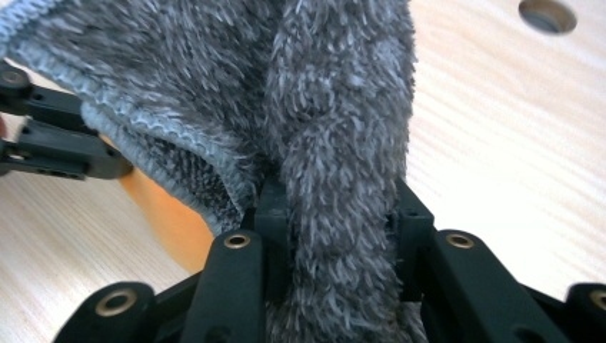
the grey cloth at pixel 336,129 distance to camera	7.7cm.
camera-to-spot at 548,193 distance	20.6cm.
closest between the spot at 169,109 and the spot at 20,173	The spot at 169,109.
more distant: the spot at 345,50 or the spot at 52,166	The spot at 52,166.
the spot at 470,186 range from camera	20.6cm.
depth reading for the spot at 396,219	7.7cm.
